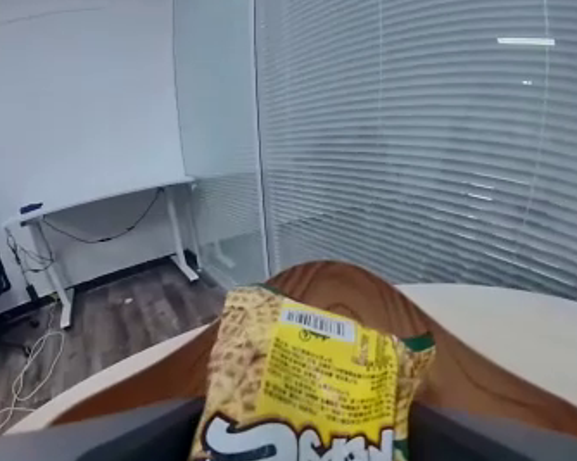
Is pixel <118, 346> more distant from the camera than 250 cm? No.
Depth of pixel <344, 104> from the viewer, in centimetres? The distance from the camera to pixel <344, 104> is 69.1 cm.
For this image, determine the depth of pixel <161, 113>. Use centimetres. Pixel <161, 113> is at a depth of 176.9 cm.
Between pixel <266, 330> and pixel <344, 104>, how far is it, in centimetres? distance from pixel <344, 104> to pixel <266, 330> is roughly 73.2 cm
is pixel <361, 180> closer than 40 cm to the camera No.
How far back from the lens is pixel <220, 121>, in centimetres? The distance from the camera to pixel <220, 121> is 128.4 cm.
